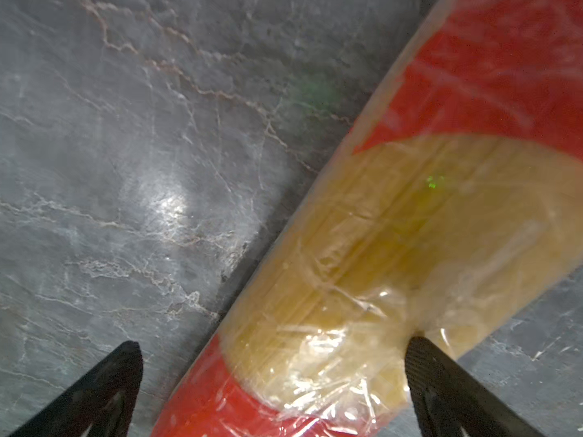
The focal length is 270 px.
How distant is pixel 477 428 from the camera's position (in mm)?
69

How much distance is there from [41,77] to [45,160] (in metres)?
0.027

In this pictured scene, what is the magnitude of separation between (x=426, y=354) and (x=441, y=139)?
6.0 cm

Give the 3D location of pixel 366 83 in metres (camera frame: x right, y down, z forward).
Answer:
(0.024, -0.041, 0.089)

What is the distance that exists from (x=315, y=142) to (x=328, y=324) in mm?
57

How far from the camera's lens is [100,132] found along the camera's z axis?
0.090 metres

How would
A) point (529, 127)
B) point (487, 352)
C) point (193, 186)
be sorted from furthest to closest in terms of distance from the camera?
point (487, 352) > point (193, 186) > point (529, 127)

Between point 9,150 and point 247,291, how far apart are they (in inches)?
3.84

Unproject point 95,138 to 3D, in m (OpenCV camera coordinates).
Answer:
(-0.069, -0.026, 0.090)

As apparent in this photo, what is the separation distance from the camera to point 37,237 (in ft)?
0.346

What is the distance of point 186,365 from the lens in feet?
0.462

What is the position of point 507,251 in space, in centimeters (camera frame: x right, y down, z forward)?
(6.1, 0.8, 8.3)

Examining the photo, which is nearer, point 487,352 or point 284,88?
point 284,88

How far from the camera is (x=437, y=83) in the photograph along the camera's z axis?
0.069m

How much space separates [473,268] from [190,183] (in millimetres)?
96

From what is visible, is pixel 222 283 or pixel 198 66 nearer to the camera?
pixel 198 66

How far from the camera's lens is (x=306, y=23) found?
80 mm

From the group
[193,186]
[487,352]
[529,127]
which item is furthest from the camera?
[487,352]

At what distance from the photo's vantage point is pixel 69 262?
4.39 inches

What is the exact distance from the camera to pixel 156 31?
3.08 inches

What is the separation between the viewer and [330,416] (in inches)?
4.23

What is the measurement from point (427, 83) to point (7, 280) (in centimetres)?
17.4

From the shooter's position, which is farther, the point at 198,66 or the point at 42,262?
the point at 42,262
